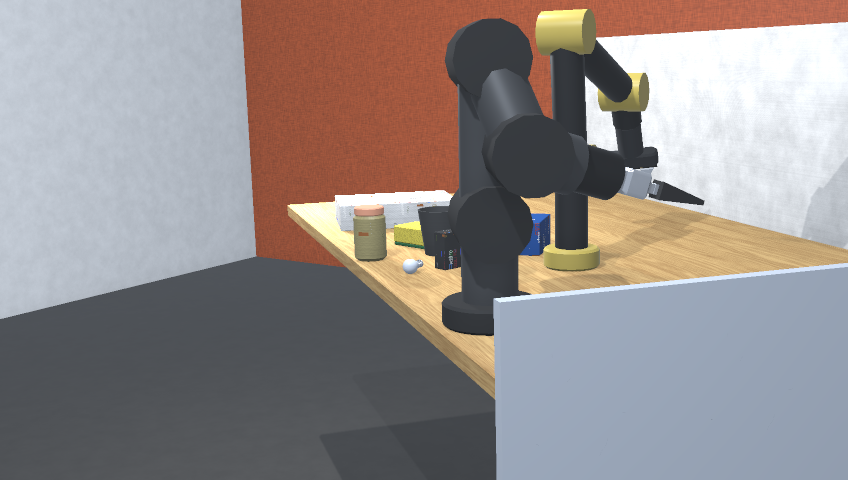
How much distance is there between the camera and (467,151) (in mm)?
1354

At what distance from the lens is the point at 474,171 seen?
135.2 cm

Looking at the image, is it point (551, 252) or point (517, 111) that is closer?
point (517, 111)

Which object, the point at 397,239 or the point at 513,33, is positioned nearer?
the point at 513,33

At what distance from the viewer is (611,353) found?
1170 millimetres

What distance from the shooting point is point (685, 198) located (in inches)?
53.50

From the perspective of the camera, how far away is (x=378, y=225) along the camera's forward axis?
73.69 inches

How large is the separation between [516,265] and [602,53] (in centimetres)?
55.9

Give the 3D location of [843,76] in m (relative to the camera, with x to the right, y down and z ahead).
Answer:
(0.762, -0.297, 1.835)

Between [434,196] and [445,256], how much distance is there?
56.3cm

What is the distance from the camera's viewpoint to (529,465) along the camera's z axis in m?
1.16

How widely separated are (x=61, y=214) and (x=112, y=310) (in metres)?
0.54

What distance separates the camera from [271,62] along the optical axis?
18.062 ft

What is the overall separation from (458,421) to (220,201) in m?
2.87

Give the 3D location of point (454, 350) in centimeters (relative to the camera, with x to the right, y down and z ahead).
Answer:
(4.0, 14.6, 133.2)

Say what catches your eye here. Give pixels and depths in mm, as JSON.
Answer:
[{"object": "jar", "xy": [369, 233], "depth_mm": 1869}]

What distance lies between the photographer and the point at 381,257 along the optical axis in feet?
6.18

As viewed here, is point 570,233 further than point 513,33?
Yes
